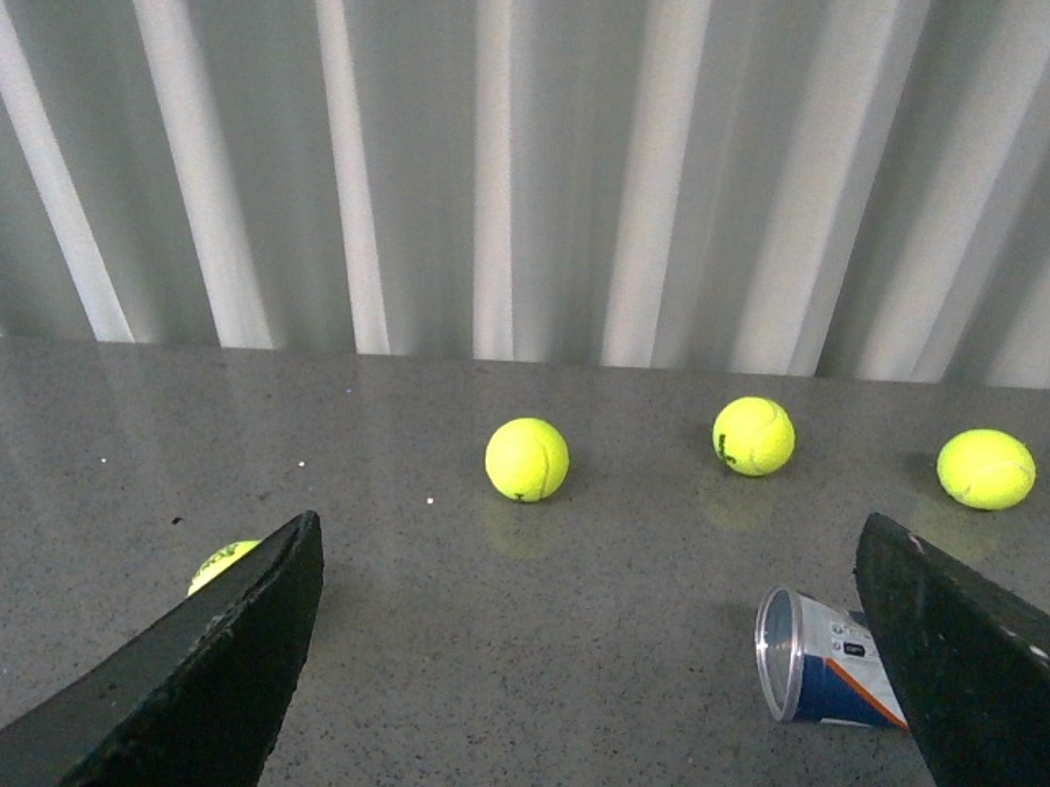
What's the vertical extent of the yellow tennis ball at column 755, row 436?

60 millimeters

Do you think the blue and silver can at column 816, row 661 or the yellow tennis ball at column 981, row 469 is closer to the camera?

the blue and silver can

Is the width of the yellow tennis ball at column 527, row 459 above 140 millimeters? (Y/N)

N

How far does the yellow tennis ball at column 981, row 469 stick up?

62 millimeters

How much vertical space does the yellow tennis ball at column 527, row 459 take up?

62 millimeters

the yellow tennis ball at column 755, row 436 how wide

69 millimeters

